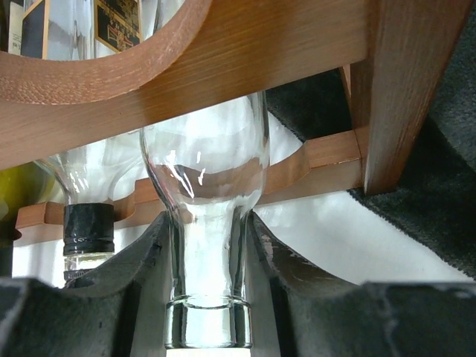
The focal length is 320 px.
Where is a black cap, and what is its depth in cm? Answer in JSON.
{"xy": [88, 217], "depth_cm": 18.6}
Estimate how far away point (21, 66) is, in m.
0.09
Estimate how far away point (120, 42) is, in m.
0.20
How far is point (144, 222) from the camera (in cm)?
21.3
